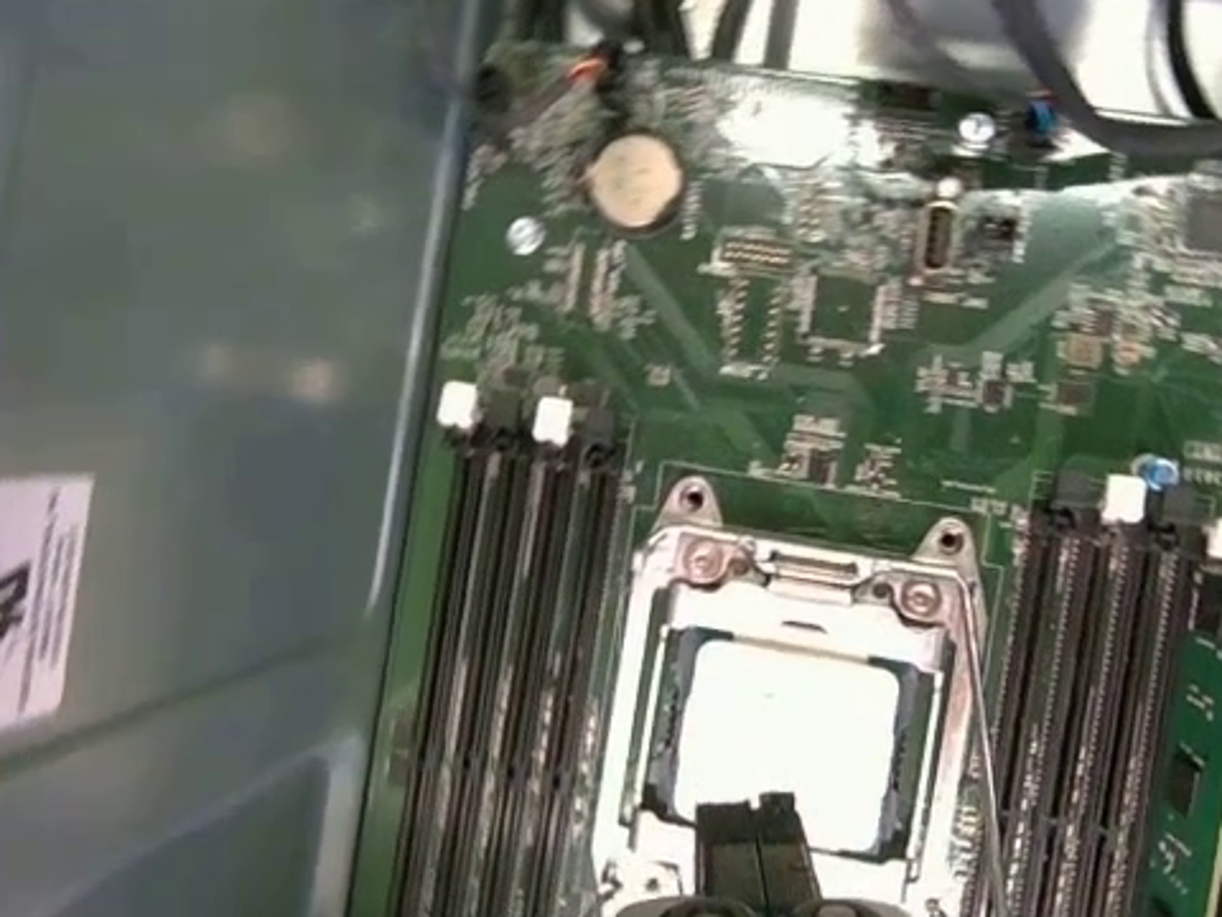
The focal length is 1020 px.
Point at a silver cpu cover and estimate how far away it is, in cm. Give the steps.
Pixel: (808, 671)
Endpoints: (614, 697), (984, 747)
Apparent span = √((984 − 614)² + (747 − 697)²) = 373 px
True span ≈ 7.9 cm
Distance from the camera = focal length × true span ÷ apparent span = 1020 × 7.9 ÷ 373 = 21.6 cm
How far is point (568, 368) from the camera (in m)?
0.225
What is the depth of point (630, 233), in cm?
22.2
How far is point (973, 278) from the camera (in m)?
0.216
